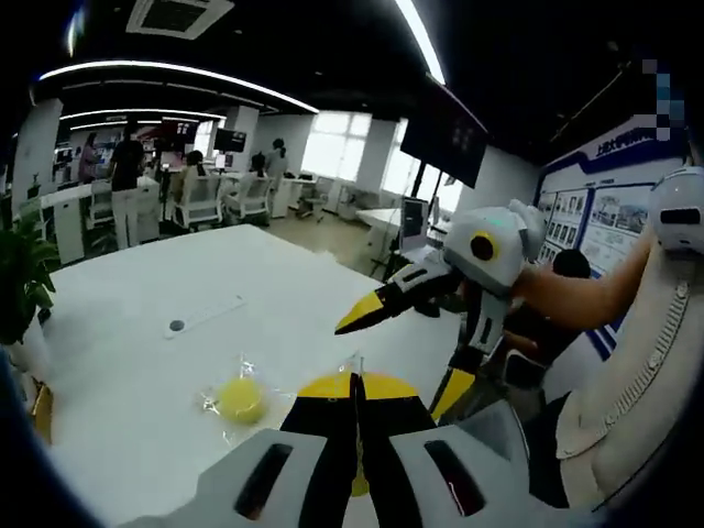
- Quick one: the spot at (x=179, y=299) nearer the lens than the round yellow sample at pixel (x=241, y=398)? (yes/no)
- no
- What's the depth to the spot at (x=466, y=242)?
- Seen from the camera, the spot at (x=466, y=242) lies at a depth of 7.1 inches.
- Guess how far the spot at (x=347, y=395) is from the lens.
- The distance from the camera to the spot at (x=347, y=395) comes out to 3.1 inches.
- Is the spot at (x=352, y=356) nearer to the camera than the spot at (x=525, y=294), or the other way round?
- Of the spot at (x=525, y=294) and the spot at (x=352, y=356), the camera is closer to the spot at (x=525, y=294).
- Which one is deeper in the image, the spot at (x=497, y=154) or the spot at (x=297, y=116)?
- Of the spot at (x=297, y=116) and the spot at (x=497, y=154), the one with the larger depth is the spot at (x=297, y=116).
